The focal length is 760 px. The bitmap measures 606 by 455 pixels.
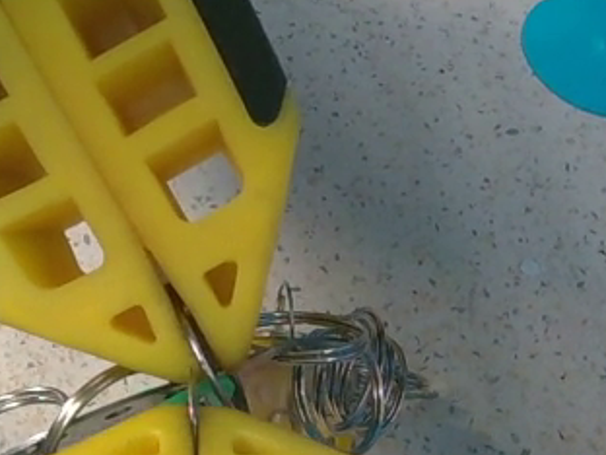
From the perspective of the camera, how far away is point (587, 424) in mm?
291

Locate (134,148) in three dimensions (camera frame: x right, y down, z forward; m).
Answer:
(-0.020, -0.010, 0.090)

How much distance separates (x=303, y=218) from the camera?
1.011 ft

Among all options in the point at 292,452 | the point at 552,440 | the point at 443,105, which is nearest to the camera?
the point at 292,452

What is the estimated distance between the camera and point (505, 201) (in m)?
0.328

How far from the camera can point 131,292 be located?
0.095 metres

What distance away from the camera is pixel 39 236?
0.096 metres

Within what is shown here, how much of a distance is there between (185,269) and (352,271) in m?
0.208

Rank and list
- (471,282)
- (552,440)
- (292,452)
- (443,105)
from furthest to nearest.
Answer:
(443,105), (471,282), (552,440), (292,452)

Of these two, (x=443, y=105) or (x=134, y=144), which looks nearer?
(x=134, y=144)

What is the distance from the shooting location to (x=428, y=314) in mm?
299

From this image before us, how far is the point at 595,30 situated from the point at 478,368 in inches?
7.14

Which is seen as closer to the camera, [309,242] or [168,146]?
[168,146]

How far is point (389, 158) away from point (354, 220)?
0.035 meters

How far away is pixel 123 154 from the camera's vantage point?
0.090 meters

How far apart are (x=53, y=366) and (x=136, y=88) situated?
19.6cm

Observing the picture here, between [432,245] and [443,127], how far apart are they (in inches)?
2.28

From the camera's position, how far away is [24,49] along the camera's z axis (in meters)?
0.083

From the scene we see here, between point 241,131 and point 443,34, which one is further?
point 443,34

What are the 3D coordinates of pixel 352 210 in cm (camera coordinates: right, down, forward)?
(1.9, -0.7, 31.3)

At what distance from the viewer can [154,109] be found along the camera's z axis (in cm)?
9.6

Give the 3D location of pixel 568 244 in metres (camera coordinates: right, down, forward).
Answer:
(0.104, 0.006, 0.324)

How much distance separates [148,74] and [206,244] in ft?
0.074
